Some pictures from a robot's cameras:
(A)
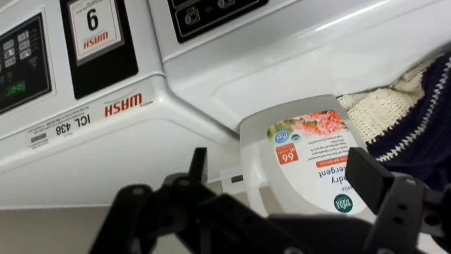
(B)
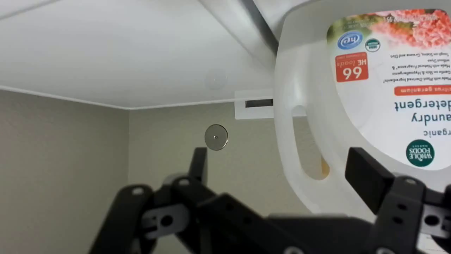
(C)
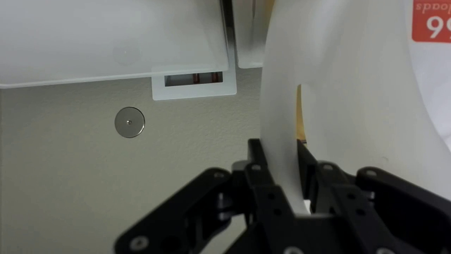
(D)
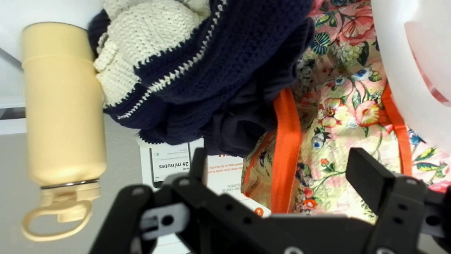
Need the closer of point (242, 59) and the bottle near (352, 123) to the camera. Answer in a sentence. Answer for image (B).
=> In the comparison between point (242, 59) and the bottle near (352, 123), the closer to the camera is the bottle near (352, 123).
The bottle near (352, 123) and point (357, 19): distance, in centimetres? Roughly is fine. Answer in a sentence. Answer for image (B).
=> The distance of the bottle near (352, 123) from point (357, 19) is about 10cm.
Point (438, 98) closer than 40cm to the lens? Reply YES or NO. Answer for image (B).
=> YES
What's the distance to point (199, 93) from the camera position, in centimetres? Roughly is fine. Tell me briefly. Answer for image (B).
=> Point (199, 93) is at a depth of 76cm.
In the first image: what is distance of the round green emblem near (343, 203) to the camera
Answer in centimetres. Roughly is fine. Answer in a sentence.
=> Looking through the camera, the round green emblem near (343, 203) is about 33cm away.
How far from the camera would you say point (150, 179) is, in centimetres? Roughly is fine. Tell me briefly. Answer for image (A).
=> The z-distance from the camera to point (150, 179) is 74cm.
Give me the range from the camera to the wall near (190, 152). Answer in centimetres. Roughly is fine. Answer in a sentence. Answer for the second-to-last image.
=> The estimated depth of the wall near (190, 152) from the camera is 81cm.
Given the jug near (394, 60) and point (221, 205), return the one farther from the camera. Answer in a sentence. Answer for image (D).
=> Between the jug near (394, 60) and point (221, 205), the object deeper in the scene is the jug near (394, 60).
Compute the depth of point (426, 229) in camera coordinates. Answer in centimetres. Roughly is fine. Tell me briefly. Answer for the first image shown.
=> The camera sees point (426, 229) at a depth of 11cm.
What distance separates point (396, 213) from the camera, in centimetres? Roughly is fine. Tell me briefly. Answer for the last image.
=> Point (396, 213) has a depth from the camera of 9cm.
